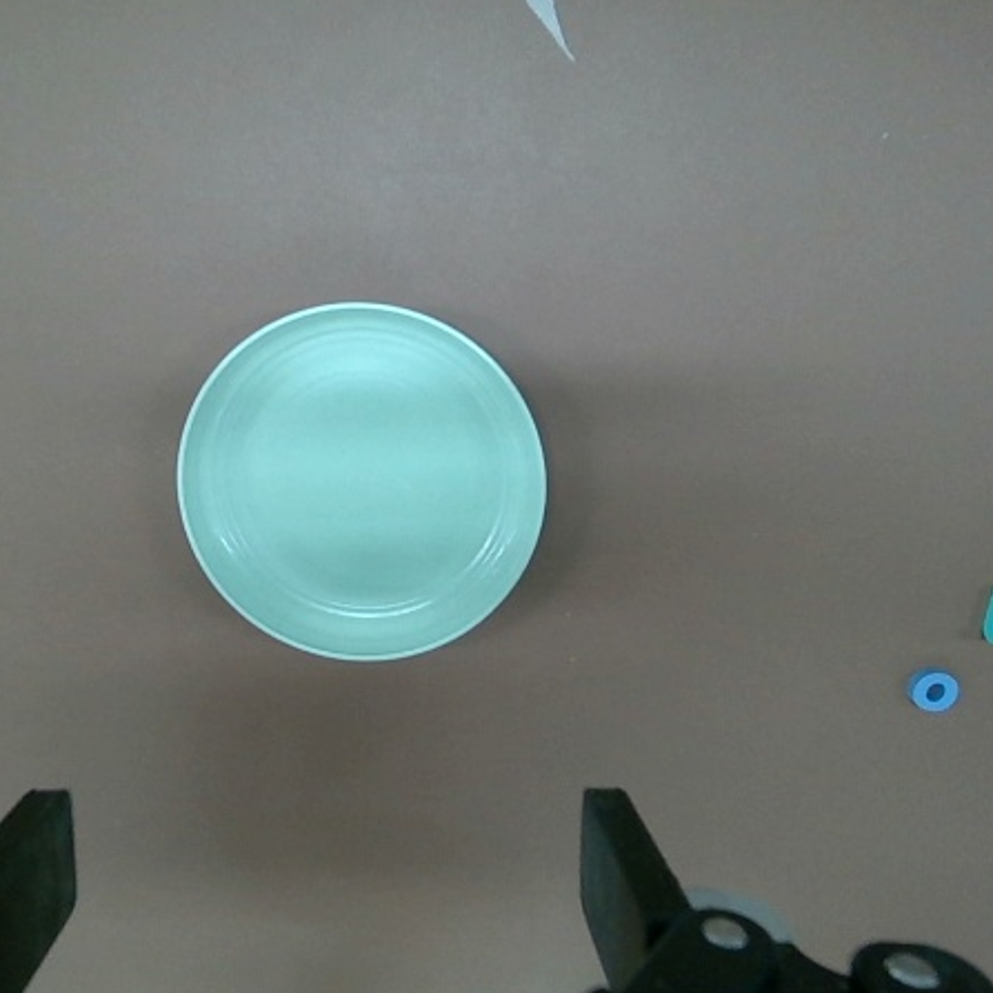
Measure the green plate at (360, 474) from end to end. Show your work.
Actual span: about 19.7 cm
Endpoints: (178, 482), (545, 482)
Span in the image = 545 - 178 = 367 px
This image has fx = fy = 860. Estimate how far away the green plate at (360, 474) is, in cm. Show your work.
Distance = focal length * actual span / span in the image = 860 * 19.7 / 367 = 46.2 cm
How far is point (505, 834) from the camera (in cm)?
53.5
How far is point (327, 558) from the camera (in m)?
0.49
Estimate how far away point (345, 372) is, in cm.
46.6
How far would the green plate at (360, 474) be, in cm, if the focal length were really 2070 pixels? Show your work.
Distance = focal length * actual span / span in the image = 2070 * 19.7 / 367 = 111.1 cm
